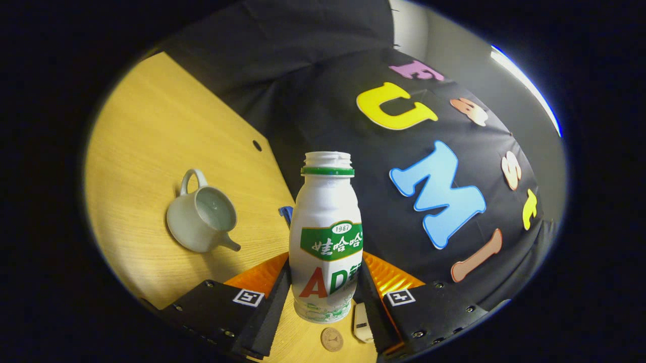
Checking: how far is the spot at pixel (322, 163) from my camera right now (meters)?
0.104 meters or so.
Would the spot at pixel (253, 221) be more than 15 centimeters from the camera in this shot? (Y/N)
Y
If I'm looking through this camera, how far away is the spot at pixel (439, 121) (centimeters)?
Approximately 51.7 centimeters.
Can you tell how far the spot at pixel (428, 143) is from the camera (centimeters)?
The camera is 49.7 centimeters from the spot at pixel (428, 143).
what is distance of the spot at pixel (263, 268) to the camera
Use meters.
Maybe 0.102 meters.
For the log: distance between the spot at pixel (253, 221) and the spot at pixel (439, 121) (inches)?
31.5 inches or so.
